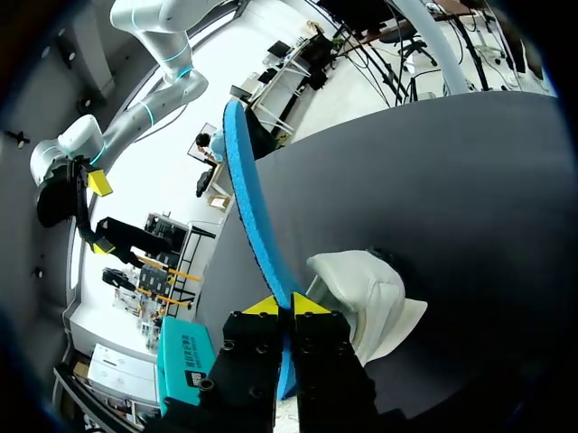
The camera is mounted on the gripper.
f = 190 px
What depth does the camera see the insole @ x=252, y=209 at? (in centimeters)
Roughly 8.1cm from the viewpoint.

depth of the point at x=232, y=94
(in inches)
102.7in, roughly.

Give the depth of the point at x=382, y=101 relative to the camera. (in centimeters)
That's 141.1cm.

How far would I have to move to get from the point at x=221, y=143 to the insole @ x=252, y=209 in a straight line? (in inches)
The distance is about 91.3in.

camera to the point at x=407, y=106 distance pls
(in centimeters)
About 23.6cm.

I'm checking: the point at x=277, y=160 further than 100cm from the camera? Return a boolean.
false

